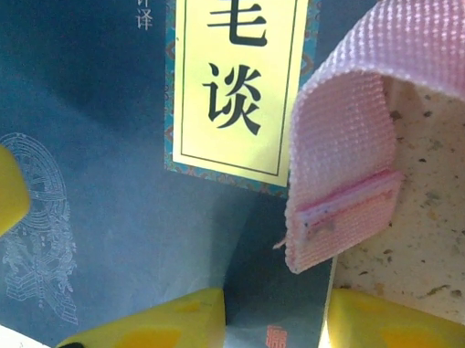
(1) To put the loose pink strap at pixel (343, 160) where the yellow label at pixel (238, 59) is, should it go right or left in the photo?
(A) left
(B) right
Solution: A
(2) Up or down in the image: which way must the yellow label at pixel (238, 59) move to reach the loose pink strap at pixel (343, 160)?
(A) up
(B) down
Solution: B
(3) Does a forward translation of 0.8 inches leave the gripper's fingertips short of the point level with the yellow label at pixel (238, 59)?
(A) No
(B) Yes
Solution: A
